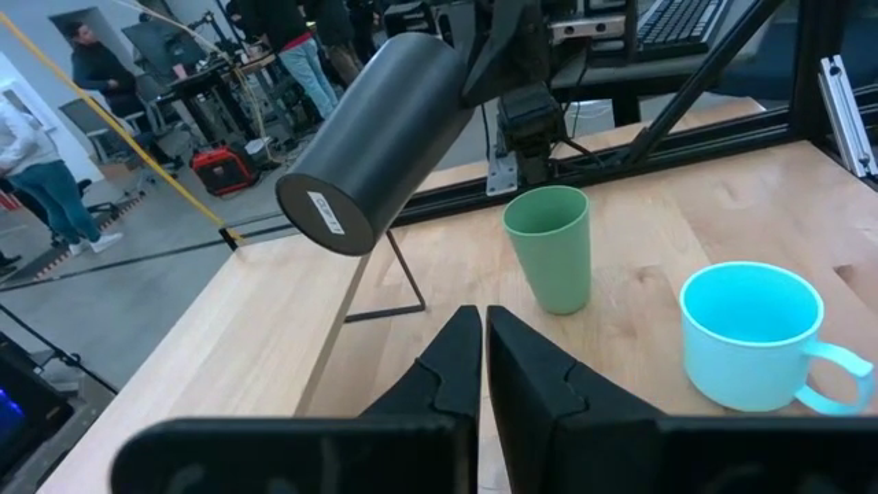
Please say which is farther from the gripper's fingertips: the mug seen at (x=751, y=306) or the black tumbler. mug
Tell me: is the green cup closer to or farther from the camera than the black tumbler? farther
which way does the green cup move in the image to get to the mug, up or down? down
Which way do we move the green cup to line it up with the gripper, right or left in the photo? left
